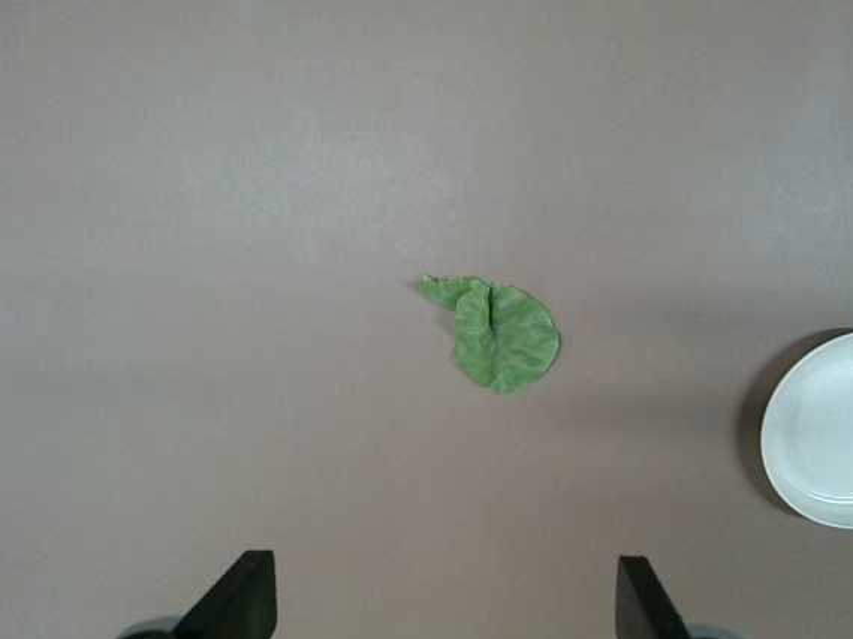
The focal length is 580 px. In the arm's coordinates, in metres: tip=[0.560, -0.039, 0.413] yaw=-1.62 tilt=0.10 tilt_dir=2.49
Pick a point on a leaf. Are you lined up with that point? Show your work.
Leaf: at (506, 335)
Where the gripper would land: (497, 357)
Gap right in the image: about 0.010 m
Gap up in the image: about 0.022 m
Image right, in the arm's axes = (cos(yaw), sin(yaw)) = (cos(-1.62), sin(-1.62)) = (-0.049, -0.999)
Image up, in the arm's axes = (-sin(yaw), cos(yaw)) = (0.999, -0.049)
Move = gap right * image right + gap up * image up = 0.010 * (-0.049, -0.999) + 0.022 * (0.999, -0.049) = (0.021, -0.011) m
New position = tip + move = (0.560, -0.039) + (0.021, -0.011) = (0.581, -0.050) m
Distance to move = sqrt(0.021^2 + (-0.011)^2) = 0.024 m
Lined up (within 0.02 m)? 0.024 >= 0.02, so no
